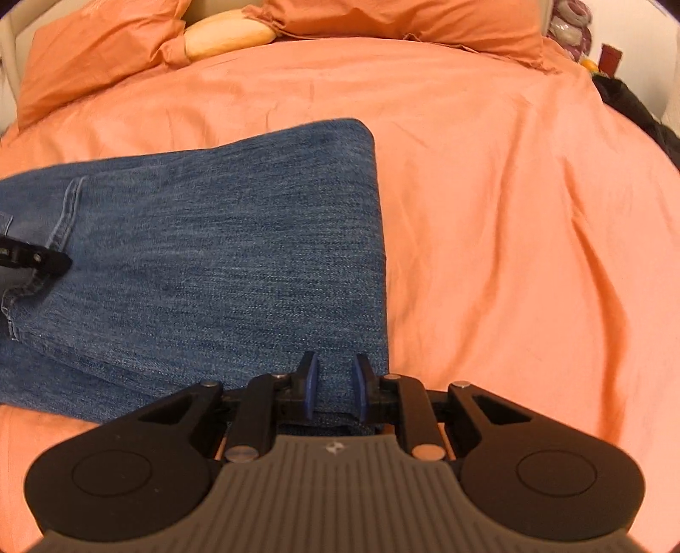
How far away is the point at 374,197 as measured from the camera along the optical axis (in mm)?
198

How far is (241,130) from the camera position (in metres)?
0.30

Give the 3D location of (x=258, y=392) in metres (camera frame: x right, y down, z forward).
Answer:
(-0.023, 0.030, 0.084)

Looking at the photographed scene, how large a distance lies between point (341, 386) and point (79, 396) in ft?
0.57

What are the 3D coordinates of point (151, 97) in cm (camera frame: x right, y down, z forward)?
(-31.7, -31.9, 39.1)

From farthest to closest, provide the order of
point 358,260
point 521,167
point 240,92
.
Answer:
1. point 240,92
2. point 521,167
3. point 358,260

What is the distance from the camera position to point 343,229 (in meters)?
0.18

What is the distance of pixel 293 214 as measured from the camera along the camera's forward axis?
18.4 centimetres

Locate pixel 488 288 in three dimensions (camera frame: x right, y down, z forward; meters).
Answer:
(0.102, 0.001, 0.200)

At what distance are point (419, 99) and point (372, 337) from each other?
328 mm

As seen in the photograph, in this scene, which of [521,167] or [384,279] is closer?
[384,279]

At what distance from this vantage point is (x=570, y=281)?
0.659 ft

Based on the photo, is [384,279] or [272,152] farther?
[272,152]

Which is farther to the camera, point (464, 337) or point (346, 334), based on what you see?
point (464, 337)

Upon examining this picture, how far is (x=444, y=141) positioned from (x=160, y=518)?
342 mm

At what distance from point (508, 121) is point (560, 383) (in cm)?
31.8

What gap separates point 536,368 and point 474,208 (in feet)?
0.45

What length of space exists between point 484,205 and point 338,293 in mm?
163

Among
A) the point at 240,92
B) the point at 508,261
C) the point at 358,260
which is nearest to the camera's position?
the point at 358,260

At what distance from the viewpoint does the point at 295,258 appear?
0.17m

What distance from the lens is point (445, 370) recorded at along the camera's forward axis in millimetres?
174

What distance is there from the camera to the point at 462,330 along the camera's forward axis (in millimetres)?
186

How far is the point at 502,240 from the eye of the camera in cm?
22.0
